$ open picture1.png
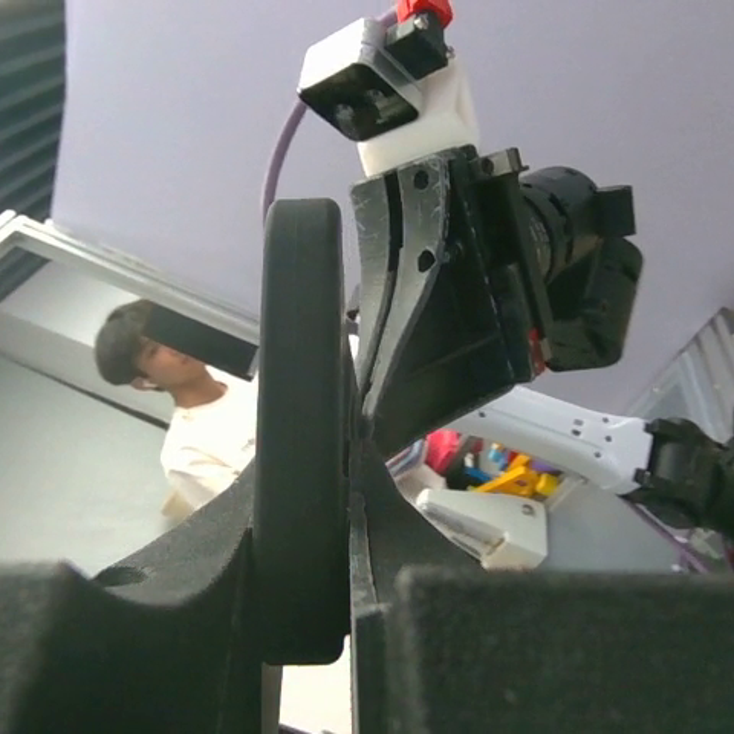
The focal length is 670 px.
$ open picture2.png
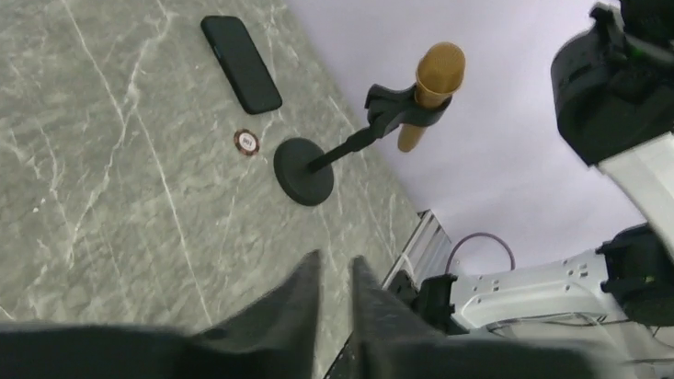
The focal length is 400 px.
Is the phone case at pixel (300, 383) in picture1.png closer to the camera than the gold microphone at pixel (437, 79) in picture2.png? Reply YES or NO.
YES

